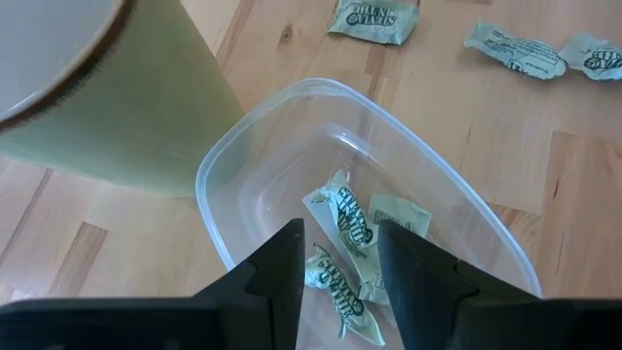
Prompt: How far is the point at 517,39 from the point at 544,228? [m]
Response: I get 0.110 meters.

Prompt: Distance of the point at 482,279 from the lens? [m]
Response: That's 0.065 meters.

Prompt: Give the depth of the point at 67,53 relative to the camera. [m]
Response: Estimated at 0.086 meters.

